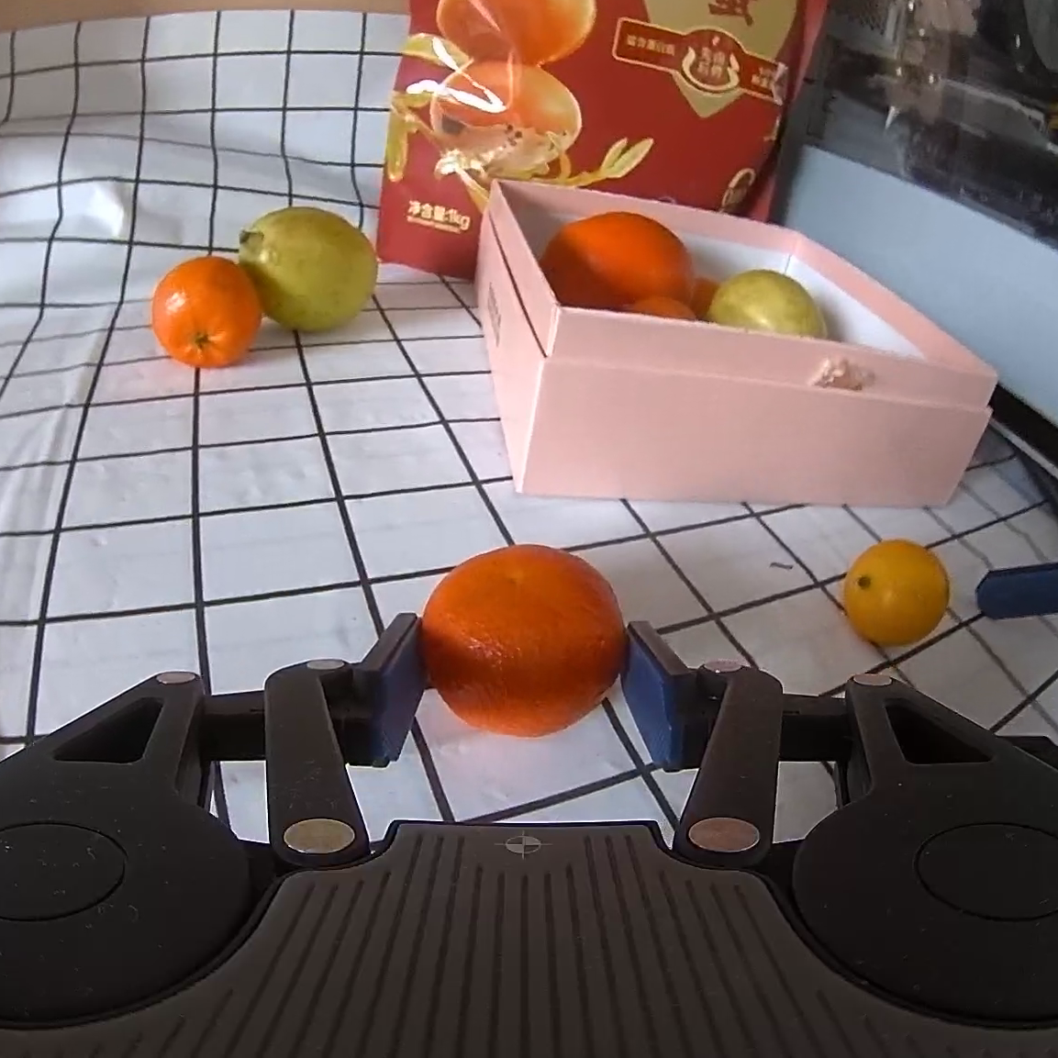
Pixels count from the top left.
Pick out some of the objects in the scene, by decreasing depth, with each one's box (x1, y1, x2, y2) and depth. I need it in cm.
- yellow-green fruit: [707, 270, 828, 338]; 29.7 cm
- yellow-green fruit: [239, 207, 378, 332]; 27.9 cm
- pink box: [476, 182, 996, 506]; 23.5 cm

